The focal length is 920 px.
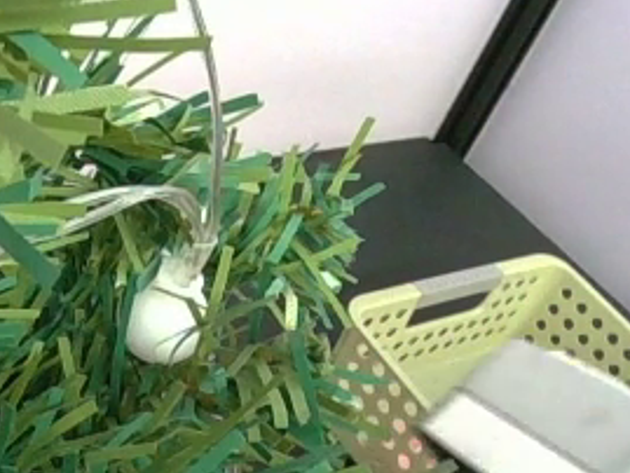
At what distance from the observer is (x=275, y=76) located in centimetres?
77.0

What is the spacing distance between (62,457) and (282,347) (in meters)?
0.038

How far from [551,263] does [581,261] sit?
0.860ft

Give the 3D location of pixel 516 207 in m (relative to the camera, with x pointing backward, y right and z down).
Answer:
(-0.961, 0.198, -0.027)

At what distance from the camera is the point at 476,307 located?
643 mm

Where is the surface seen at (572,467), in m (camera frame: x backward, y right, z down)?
(-0.134, 0.037, 0.033)

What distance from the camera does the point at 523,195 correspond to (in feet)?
3.127

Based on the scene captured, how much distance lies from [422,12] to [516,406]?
0.722m

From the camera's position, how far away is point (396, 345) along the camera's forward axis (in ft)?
1.971

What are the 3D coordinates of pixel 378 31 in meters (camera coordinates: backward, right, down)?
(-0.814, 0.051, -0.171)

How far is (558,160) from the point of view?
921mm

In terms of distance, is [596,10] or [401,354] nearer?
[401,354]

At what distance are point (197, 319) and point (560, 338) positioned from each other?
56.3 centimetres

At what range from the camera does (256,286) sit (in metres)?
0.164

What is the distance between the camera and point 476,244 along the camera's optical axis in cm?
83.0

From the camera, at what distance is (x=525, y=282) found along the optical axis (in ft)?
2.157

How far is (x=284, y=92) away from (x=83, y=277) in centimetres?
65.7

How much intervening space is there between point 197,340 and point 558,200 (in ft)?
2.685

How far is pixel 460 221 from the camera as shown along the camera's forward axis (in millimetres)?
849
